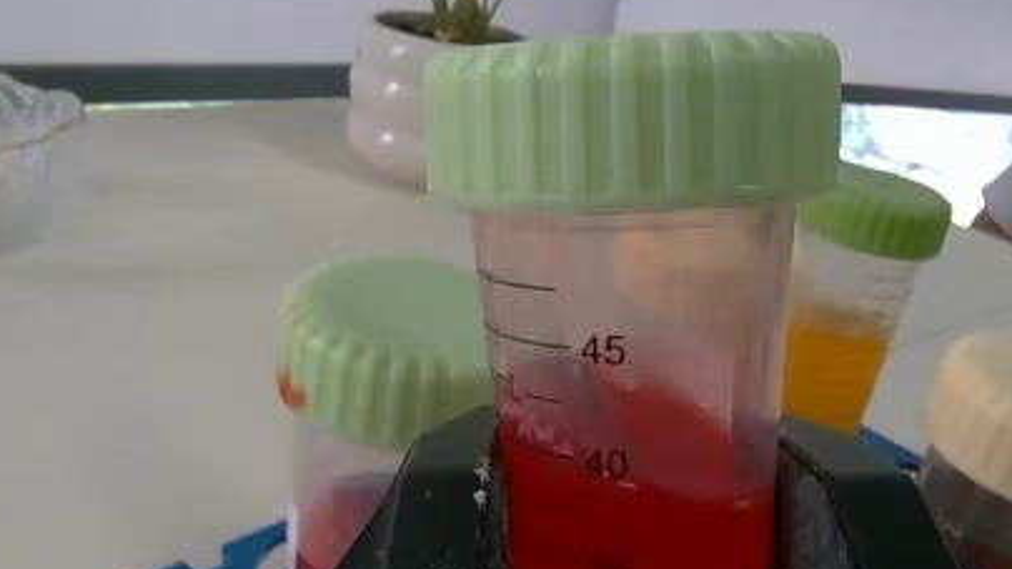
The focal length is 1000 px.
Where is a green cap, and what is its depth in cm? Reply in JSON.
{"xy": [637, 119], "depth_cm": 6.9}
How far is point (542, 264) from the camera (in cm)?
7.8
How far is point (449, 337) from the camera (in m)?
0.123
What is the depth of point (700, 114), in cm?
6.9
